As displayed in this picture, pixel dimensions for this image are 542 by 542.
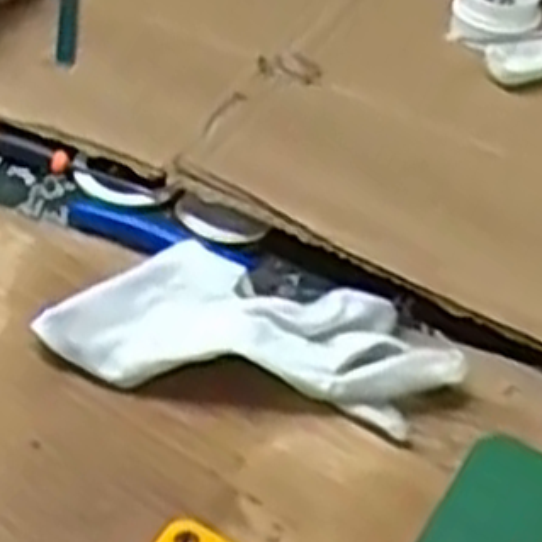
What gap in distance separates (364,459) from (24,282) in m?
0.16

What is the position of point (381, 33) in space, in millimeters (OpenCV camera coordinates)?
(62, -133, 710)

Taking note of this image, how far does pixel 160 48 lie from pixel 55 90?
0.226 ft

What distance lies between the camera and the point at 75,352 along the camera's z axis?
20.21 inches

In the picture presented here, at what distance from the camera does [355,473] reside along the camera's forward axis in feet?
1.64

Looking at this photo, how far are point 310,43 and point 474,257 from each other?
184 millimetres

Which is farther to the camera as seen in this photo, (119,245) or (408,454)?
(119,245)

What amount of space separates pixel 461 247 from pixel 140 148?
0.522 ft

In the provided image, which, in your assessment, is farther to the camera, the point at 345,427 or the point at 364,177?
the point at 364,177

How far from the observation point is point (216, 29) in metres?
0.70

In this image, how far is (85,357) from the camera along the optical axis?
0.51 m

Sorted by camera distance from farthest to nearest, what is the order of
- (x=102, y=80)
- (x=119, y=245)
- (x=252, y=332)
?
(x=102, y=80) → (x=119, y=245) → (x=252, y=332)

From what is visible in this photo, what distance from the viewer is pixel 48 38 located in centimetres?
67.6

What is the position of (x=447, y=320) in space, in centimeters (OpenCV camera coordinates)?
(7.5, 2.1, 56.0)

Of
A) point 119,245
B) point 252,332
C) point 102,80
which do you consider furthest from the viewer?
point 102,80

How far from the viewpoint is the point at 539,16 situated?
712mm

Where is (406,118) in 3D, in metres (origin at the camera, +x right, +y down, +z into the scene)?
(0.070, -0.079, 0.661)

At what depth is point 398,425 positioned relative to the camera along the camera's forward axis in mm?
518

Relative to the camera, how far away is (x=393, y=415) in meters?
0.52

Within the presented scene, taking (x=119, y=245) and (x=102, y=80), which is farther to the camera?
(x=102, y=80)

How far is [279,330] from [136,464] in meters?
0.08

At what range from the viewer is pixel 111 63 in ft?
2.19

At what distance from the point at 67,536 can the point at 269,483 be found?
7.8 centimetres
